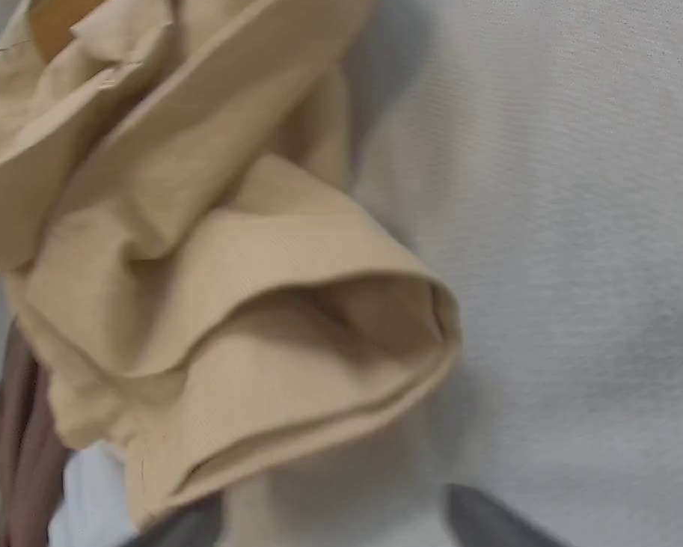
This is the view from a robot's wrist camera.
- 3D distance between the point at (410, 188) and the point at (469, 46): 0.043 m
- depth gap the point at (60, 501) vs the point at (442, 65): 0.051 m
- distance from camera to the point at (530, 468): 0.058 m
